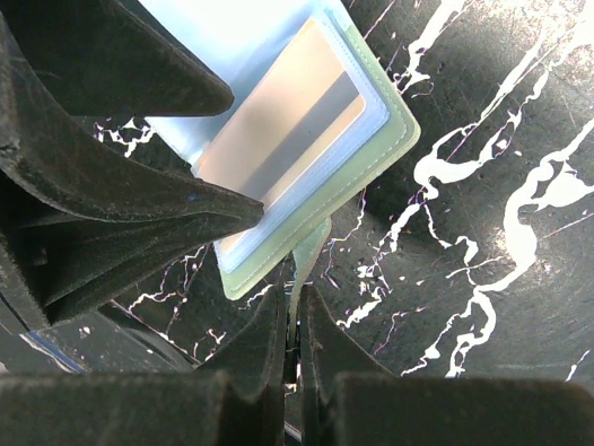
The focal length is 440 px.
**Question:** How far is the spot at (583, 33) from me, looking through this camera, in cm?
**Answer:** roughly 15.5 cm

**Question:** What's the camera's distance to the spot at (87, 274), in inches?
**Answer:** roughly 4.8 in

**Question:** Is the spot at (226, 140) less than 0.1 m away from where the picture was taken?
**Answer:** no

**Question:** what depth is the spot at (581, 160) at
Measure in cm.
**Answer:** roughly 16.9 cm

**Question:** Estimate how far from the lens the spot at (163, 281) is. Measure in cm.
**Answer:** roughly 26.4 cm

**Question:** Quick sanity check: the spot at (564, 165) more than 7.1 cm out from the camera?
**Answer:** yes

